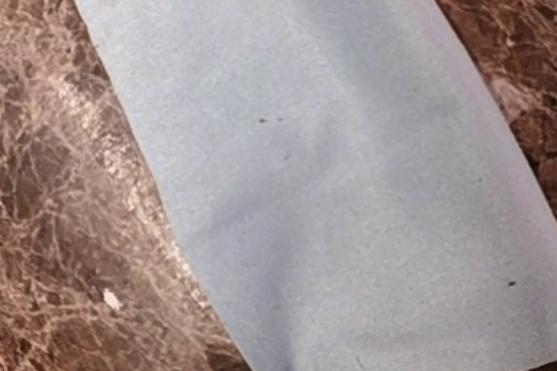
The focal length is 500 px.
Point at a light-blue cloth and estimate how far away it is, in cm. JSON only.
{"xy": [369, 234], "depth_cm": 9.6}
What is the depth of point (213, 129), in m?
0.098
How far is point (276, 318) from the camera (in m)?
0.098
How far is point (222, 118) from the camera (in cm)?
9.8
